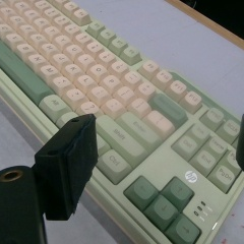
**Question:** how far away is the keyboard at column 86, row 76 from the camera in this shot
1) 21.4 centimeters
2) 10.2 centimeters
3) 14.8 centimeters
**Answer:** 1

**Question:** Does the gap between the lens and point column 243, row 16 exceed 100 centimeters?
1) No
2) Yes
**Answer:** 2

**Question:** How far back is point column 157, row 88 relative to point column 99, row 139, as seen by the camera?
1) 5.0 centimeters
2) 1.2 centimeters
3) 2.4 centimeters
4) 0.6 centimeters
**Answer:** 1

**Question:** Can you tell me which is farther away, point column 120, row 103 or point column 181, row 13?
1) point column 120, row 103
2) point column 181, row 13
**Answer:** 2

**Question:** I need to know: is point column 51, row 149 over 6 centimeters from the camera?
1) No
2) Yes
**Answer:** 2

